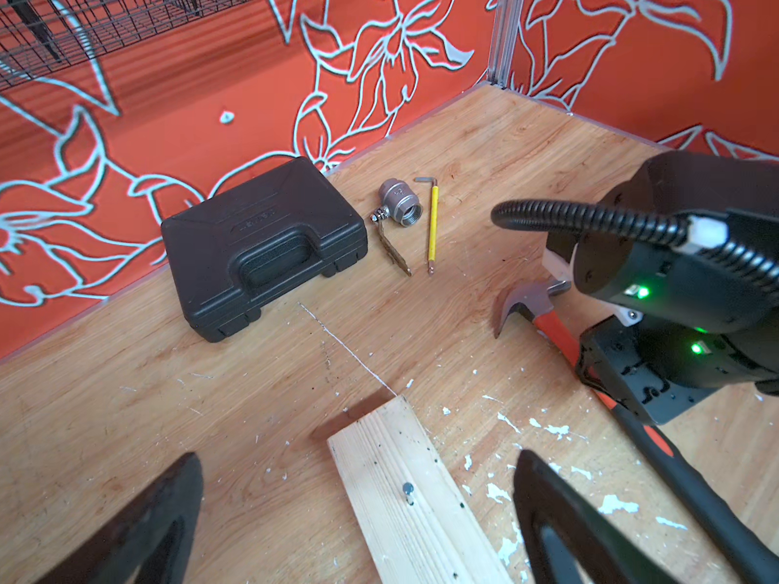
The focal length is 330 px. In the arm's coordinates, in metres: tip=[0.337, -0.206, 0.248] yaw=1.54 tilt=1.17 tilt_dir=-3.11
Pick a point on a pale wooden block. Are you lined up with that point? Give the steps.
Pale wooden block: pixel (389, 456)
Going straight down, the gripper lands at: (393, 533)
Gap right in the picture ≈ -0.001 m
Gap up in the picture ≈ 0.049 m
Picture right, in the arm's axes = (cos(yaw), sin(yaw)) = (cos(1.54), sin(1.54)) = (0.031, 1.000)
Picture up, in the arm's axes = (-sin(yaw), cos(yaw)) = (-1.000, 0.031)
Move = gap right × picture right + gap up × picture up = -0.001 × (0.031, 1.000) + 0.049 × (-1.000, 0.031) = (-0.049, 0.001) m
New position = tip + move = (0.337, -0.206) + (-0.049, 0.001) = (0.288, -0.205) m
Length of the move = √((-0.049)² + 0.001²) = 0.049 m
Lined up (within 0.02 m)? 0.049 ≥ 0.02, so no
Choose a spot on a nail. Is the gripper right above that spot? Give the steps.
Nail: pixel (408, 490)
Going straight down, the gripper lands at: (393, 533)
Gap right in the picture ≈ 0.013 m
Gap up in the picture ≈ 0.021 m
Picture right, in the arm's axes = (cos(yaw), sin(yaw)) = (cos(1.54), sin(1.54)) = (0.031, 1.000)
Picture up, in the arm's axes = (-sin(yaw), cos(yaw)) = (-1.000, 0.031)
Move = gap right × picture right + gap up × picture up = 0.013 × (0.031, 1.000) + 0.021 × (-1.000, 0.031) = (-0.021, 0.014) m
New position = tip + move = (0.337, -0.206) + (-0.021, 0.014) = (0.316, -0.192) m
Length of the move = √((-0.021)² + 0.014²) = 0.025 m
Lined up (within 0.02 m)? 0.025 ≥ 0.02, so no
